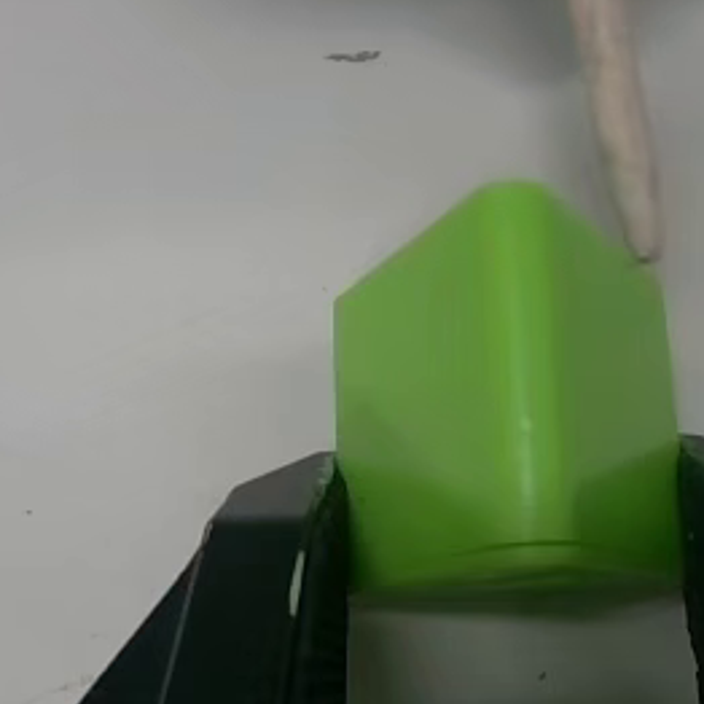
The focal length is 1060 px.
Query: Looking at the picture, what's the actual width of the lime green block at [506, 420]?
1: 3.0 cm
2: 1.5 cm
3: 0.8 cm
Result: 1: 3.0 cm
